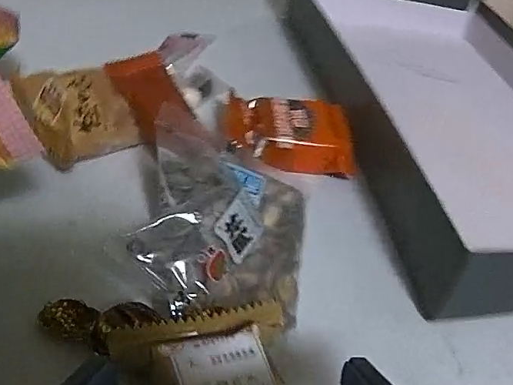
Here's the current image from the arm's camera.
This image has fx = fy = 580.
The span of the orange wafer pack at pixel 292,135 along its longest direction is 6 cm.
